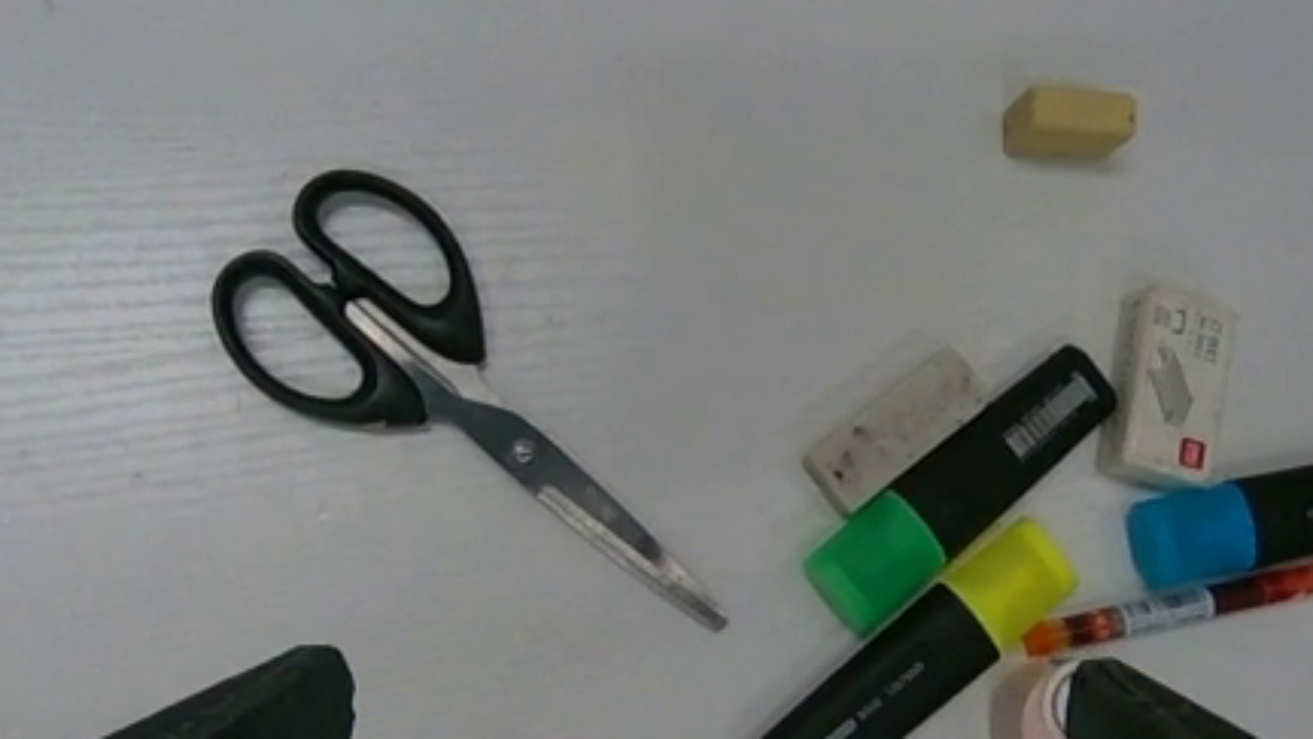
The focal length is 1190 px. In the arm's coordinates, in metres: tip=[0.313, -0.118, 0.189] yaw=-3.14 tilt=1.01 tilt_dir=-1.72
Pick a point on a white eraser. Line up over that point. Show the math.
White eraser: at (1177, 339)
Spot straight below the gripper: (575, 674)
Error right in the picture ~ 0.169 m
Error up in the picture ~ 0.098 m
Picture right, in the arm's axes = (cos(yaw), sin(yaw)) = (cos(-3.14), sin(-3.14)) = (-1.000, -0.002)
Picture up, in the arm's axes = (-sin(yaw), cos(yaw)) = (0.002, -1.000)
Move = error right * picture right + error up * picture up = 0.169 * (-1.000, -0.002) + 0.098 * (0.002, -1.000) = (-0.169, -0.098) m
Target = tip + move = (0.313, -0.118) + (-0.169, -0.098) = (0.144, -0.216) m
Distance to move = sqrt((-0.169)**2 + (-0.098)**2) = 0.195 m
Lined up to begin with (within 0.02 m)? 0.195 >= 0.02, so no
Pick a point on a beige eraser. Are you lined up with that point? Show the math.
Beige eraser: at (1077, 126)
Spot straight below the gripper: (575, 674)
Error right in the picture ~ 0.135 m
Error up in the picture ~ 0.155 m
Picture right, in the arm's axes = (cos(yaw), sin(yaw)) = (cos(-3.14), sin(-3.14)) = (-1.000, -0.002)
Picture up, in the arm's axes = (-sin(yaw), cos(yaw)) = (0.002, -1.000)
Move = error right * picture right + error up * picture up = 0.135 * (-1.000, -0.002) + 0.155 * (0.002, -1.000) = (-0.135, -0.155) m
Target = tip + move = (0.313, -0.118) + (-0.135, -0.155) = (0.178, -0.273) m
Distance to move = sqrt((-0.135)**2 + (-0.155)**2) = 0.206 m
Lined up (within 0.02 m)? 0.206 >= 0.02, so no
